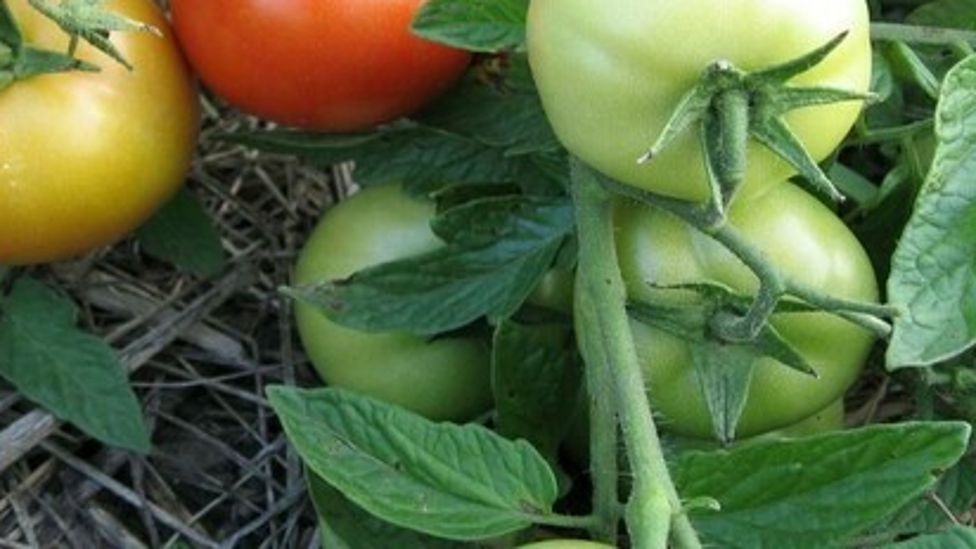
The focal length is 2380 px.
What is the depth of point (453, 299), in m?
0.51
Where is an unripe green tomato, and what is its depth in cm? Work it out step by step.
Location: (711, 261)
Edge pixels: (621, 273), (870, 337)
Apparent span = √((870 − 621)² + (337 − 273)²) = 257 px
Real span ≈ 5.2 cm
Depth = focal length × real span ÷ apparent span = 2380 × 5.2 ÷ 257 = 48.2 cm
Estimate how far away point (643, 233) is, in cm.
48.8
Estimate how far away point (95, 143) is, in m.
0.52
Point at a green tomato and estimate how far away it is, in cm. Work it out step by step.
Location: (685, 27)
Edge pixels: (531, 62), (865, 3)
Apparent span = √((865 − 531)² + (62 − 3)²) = 339 px
Real span ≈ 6.3 cm
Depth = focal length × real span ÷ apparent span = 2380 × 6.3 ÷ 339 = 44.2 cm
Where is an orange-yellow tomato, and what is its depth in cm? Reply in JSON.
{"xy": [24, 131], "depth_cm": 51.5}
